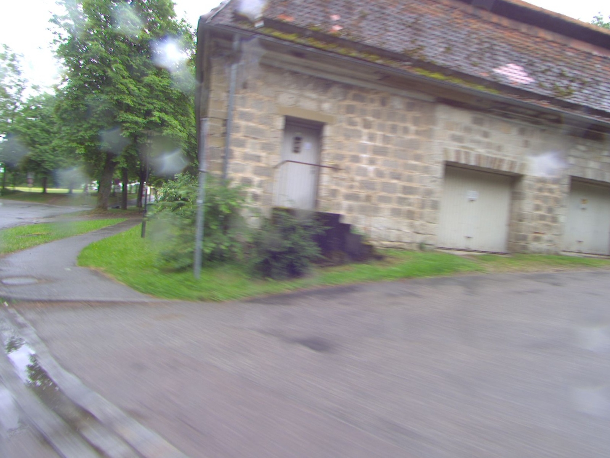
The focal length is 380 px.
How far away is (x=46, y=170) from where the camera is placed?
53798mm

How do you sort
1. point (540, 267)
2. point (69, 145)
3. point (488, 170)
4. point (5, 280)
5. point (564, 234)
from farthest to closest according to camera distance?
point (69, 145)
point (564, 234)
point (488, 170)
point (540, 267)
point (5, 280)

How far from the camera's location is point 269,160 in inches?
333

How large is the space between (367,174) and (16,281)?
23.1 feet

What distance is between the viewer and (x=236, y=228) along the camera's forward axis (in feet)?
26.0

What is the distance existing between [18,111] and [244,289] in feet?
233

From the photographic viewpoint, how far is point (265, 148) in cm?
845

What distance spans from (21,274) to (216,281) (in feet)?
11.1

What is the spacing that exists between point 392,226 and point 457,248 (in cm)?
242

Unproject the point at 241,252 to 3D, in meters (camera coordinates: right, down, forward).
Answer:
(-1.39, 0.48, 8.28)

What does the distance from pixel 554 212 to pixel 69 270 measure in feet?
40.5

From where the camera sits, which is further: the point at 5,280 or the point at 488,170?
the point at 488,170

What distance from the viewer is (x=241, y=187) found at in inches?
291

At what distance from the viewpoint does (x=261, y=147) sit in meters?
8.44

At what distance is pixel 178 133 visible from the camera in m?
25.5

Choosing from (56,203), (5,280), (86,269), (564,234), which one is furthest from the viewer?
(56,203)

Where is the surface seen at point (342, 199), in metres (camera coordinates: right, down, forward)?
(0.91, -0.67, 8.94)

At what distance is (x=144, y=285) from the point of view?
6.51m

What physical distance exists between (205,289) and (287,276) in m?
1.49

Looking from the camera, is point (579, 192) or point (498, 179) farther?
point (579, 192)

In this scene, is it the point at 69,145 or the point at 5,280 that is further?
the point at 69,145

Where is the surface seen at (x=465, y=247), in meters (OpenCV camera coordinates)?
(4.55, 0.50, 10.43)

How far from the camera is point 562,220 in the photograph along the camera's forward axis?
10.8 metres
